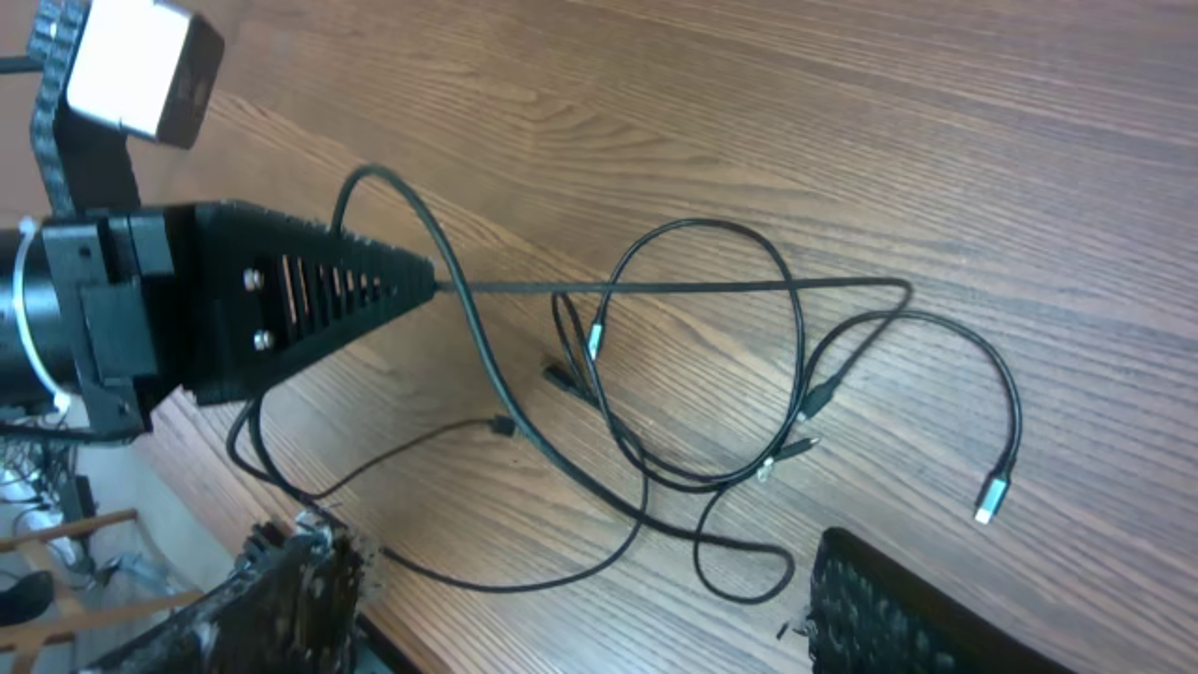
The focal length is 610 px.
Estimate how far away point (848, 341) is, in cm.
41.1
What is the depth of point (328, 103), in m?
0.662
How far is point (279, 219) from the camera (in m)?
0.206
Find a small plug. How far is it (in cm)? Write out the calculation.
Pixel: (996, 485)
Edges: (979, 521), (1003, 474)
Size in the image = sqrt((1003 - 979)**2 + (521 - 474)**2) = 53 px
Real size ~ 3.2 cm
Distance from the camera = focal length * real size / size in the image = 610 * 3.2 / 53 = 36.8 cm
